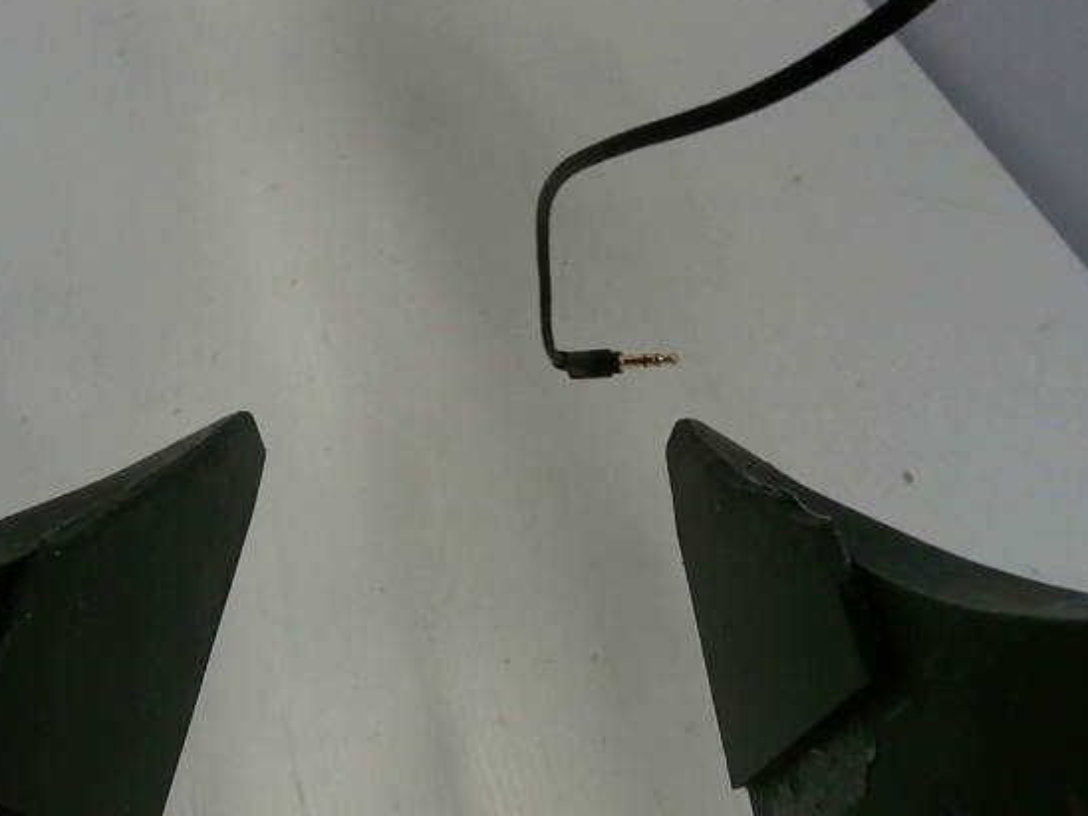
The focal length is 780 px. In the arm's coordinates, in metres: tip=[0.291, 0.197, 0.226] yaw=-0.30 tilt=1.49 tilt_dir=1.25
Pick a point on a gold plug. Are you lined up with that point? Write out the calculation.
Gold plug: pixel (624, 360)
Spot straight below the gripper: (384, 671)
Gap right in the image ≈ 0.115 m
Gap up in the image ≈ 0.161 m
Image right, in the arm's axes = (cos(yaw), sin(yaw)) = (cos(-0.30), sin(-0.30)) = (0.955, -0.296)
Image up, in the arm's axes = (-sin(yaw), cos(yaw)) = (0.296, 0.955)
Move = gap right * image right + gap up * image up = 0.115 * (0.955, -0.296) + 0.161 * (0.296, 0.955) = (0.157, 0.120) m
New position = tip + move = (0.291, 0.197) + (0.157, 0.120) = (0.448, 0.317) m
Length of the move = sqrt(0.157^2 + 0.120^2) = 0.198 m
Lined up (within 0.02 m)? 0.198 >= 0.02, so no
